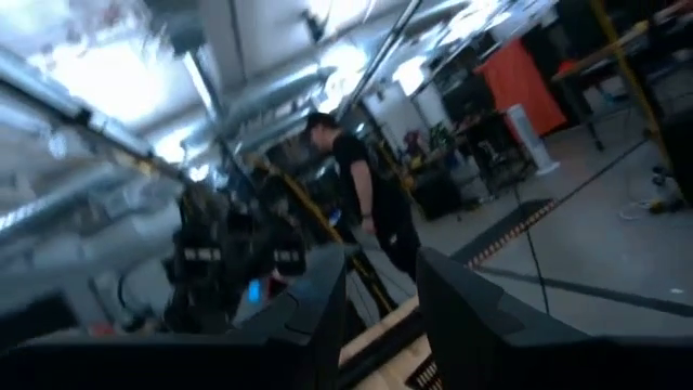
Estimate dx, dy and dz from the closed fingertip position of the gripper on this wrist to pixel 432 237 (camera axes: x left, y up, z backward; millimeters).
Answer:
(-957, -481, -4041)

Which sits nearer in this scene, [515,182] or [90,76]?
[90,76]

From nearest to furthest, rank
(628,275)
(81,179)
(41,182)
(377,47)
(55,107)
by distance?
(628,275), (55,107), (41,182), (81,179), (377,47)

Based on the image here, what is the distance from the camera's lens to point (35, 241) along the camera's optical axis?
12.042ft

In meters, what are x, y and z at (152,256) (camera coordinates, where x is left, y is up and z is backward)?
(2.348, -0.716, -4.104)

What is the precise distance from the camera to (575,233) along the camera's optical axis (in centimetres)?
247.5

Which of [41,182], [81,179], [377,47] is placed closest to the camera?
[41,182]

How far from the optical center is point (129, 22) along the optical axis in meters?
2.59

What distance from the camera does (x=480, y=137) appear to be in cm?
452.7

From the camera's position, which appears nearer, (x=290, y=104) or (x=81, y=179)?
(x=81, y=179)

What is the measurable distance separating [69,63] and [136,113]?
86.4cm

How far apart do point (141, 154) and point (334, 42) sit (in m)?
2.56

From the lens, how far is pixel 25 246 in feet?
11.90

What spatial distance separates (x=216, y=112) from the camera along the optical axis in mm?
4039

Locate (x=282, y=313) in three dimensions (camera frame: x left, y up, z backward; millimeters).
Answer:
(12, -21, -63)

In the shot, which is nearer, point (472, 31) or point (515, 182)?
point (515, 182)

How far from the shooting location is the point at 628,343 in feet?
0.11

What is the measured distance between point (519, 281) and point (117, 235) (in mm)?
4166

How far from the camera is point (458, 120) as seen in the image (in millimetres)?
4765

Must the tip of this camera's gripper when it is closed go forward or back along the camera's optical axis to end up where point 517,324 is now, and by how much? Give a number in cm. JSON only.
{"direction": "back", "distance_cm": 5.0}

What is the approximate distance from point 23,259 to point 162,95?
2.27m

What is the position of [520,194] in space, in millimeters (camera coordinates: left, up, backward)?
(-1853, 12, -3815)

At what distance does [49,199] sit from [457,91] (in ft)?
16.66

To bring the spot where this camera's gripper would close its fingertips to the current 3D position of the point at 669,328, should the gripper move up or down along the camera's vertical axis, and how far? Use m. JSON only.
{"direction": "down", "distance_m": 0.516}

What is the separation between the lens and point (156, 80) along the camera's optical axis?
323.6cm

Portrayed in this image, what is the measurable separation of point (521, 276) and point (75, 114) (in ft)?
12.43

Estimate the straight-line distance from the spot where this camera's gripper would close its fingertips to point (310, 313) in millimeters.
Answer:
50
